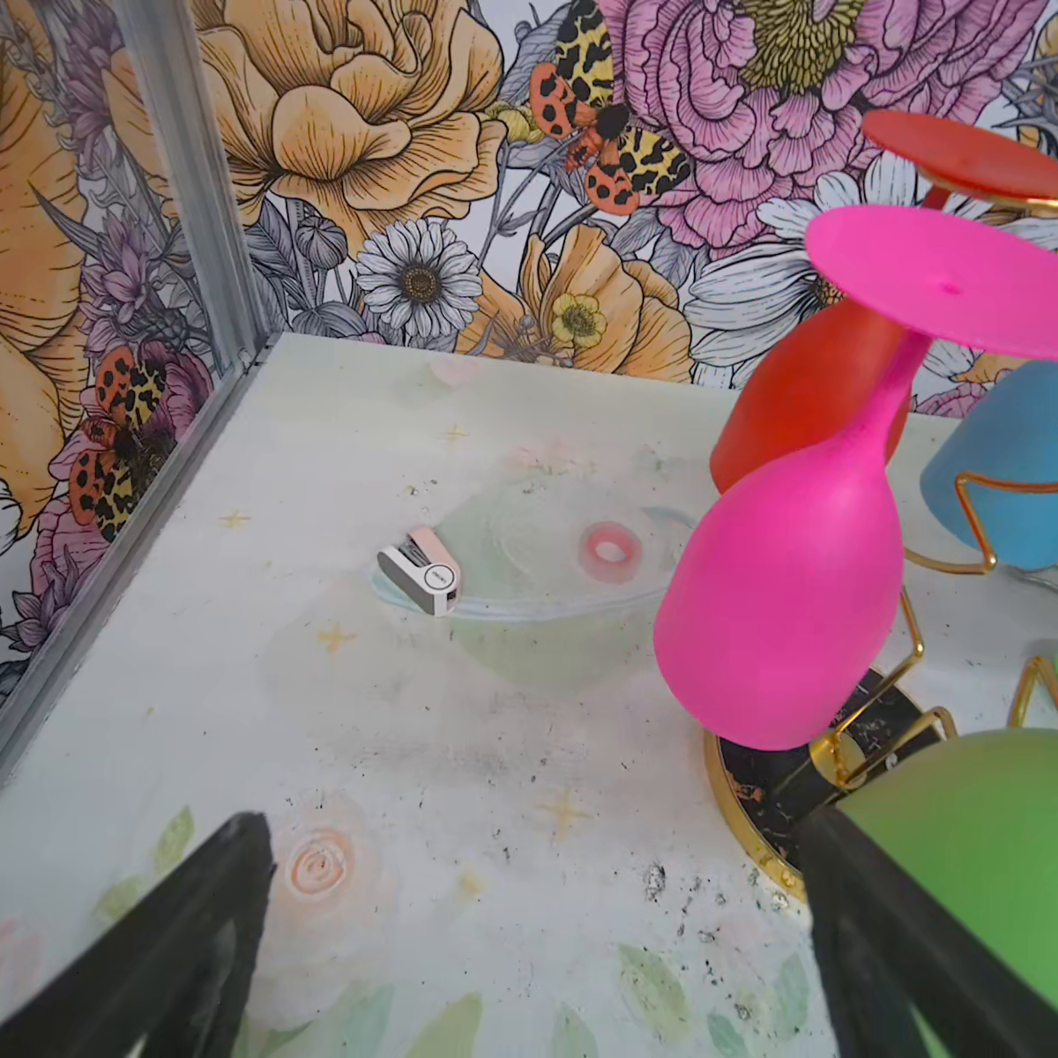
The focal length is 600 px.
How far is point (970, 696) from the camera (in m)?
0.43
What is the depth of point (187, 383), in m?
0.58
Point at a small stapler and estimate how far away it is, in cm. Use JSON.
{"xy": [415, 563], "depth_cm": 42.6}
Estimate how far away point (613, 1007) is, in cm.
29.4
